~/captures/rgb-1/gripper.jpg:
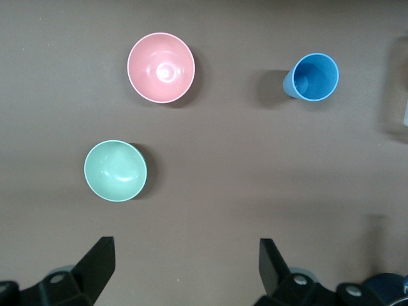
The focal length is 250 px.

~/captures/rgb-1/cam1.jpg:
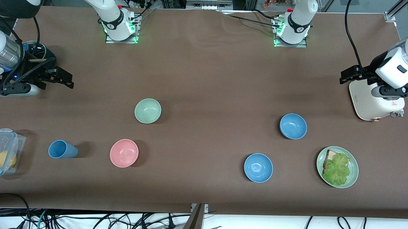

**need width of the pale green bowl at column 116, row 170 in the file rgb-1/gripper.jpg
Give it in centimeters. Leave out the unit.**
13.2

